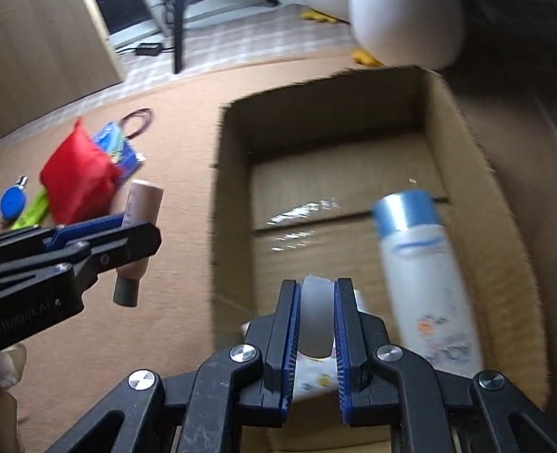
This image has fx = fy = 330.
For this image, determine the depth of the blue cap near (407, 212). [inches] About 8.0 in.
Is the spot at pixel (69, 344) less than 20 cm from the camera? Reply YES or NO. NO.
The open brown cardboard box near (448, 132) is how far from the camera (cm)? About 20.8 cm.
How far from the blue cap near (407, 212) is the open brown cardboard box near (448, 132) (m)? About 0.069 m.
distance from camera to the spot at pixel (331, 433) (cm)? About 18.1 cm.
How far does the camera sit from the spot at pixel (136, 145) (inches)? About 14.0 in.
